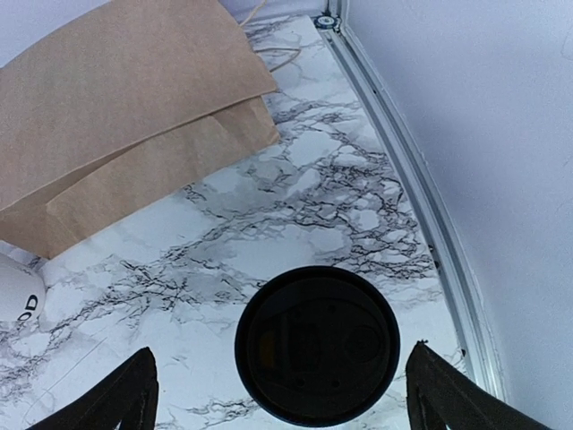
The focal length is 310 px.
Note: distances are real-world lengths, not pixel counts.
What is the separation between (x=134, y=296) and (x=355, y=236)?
0.732 feet

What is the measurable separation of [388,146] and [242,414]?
31.1cm

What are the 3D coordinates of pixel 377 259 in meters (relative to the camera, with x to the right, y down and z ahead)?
(0.091, 0.043, 0.276)

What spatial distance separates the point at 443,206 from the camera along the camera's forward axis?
12.20 inches

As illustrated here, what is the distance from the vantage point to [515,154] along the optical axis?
204mm

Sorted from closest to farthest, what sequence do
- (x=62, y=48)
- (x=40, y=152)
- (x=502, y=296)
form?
(x=40, y=152) < (x=502, y=296) < (x=62, y=48)

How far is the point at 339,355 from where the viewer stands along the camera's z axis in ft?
0.449

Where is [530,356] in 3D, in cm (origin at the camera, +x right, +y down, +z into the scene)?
(23.8, 13.6, 20.3)

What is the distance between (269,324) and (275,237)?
14.6 cm

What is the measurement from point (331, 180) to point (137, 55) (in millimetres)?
234

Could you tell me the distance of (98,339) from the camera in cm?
25.8

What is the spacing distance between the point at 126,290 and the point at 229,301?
0.354 ft

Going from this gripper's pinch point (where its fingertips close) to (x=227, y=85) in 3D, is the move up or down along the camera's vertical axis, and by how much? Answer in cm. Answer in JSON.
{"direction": "up", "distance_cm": 15.8}

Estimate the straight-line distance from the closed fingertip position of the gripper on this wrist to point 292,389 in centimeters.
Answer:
5.2

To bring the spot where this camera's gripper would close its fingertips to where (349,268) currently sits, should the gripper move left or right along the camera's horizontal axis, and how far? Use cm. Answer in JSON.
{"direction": "right", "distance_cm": 6.3}

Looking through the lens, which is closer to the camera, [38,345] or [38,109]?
[38,109]

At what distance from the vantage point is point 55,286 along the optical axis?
28.1cm

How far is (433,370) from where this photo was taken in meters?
0.075

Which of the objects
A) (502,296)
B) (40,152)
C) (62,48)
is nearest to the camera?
(40,152)

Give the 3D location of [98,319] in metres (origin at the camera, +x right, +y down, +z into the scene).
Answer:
(-0.185, 0.109, 0.266)

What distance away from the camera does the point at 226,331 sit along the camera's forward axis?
0.851 ft

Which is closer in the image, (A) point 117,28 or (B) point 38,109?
(B) point 38,109

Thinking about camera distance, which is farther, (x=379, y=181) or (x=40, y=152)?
(x=379, y=181)

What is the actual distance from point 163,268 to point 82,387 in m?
0.161

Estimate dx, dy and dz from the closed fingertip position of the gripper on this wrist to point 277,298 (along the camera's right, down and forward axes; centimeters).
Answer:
(-0.2, -0.8, 6.0)

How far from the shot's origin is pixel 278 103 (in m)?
0.353

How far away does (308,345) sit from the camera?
14.0 centimetres
